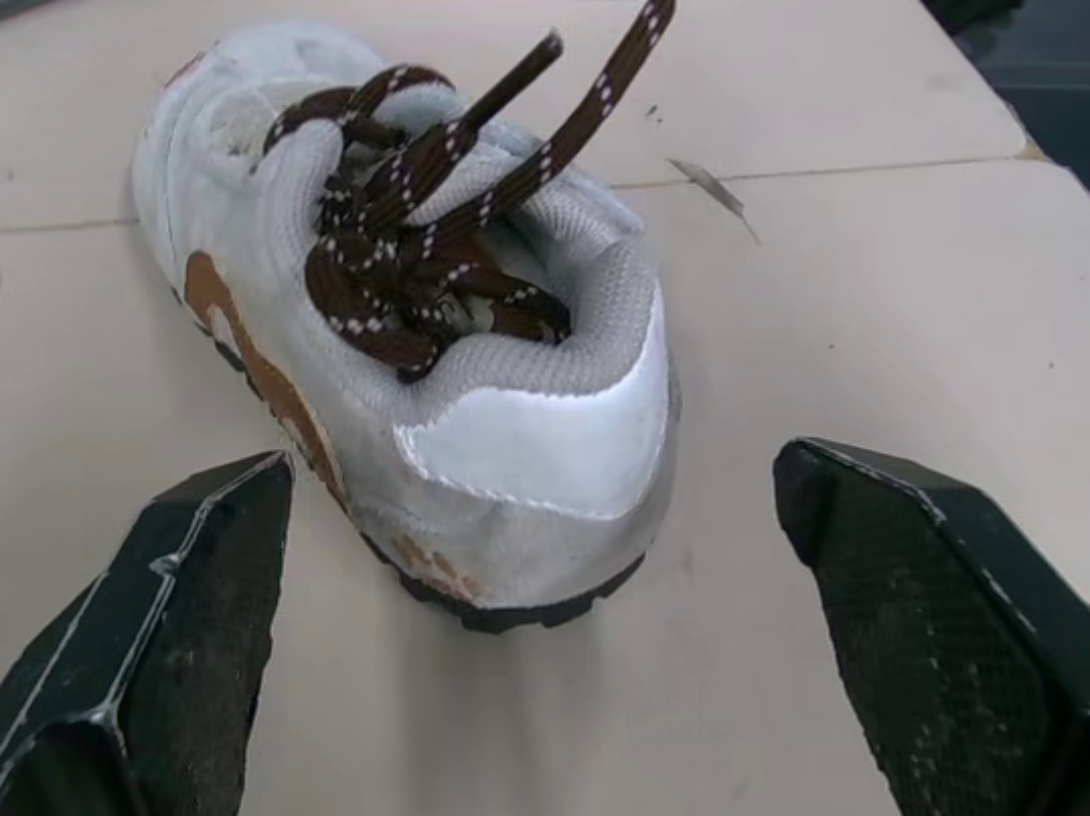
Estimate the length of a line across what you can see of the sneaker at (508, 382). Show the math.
Physical size: about 9.4 cm
Edge pixels: (434, 72), (565, 620)
Size in the image = sqrt((565 - 434)^2 + (620 - 72)^2) = 563 px
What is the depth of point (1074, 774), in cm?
5.7
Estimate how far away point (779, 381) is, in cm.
16.7
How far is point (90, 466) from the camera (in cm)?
15.9
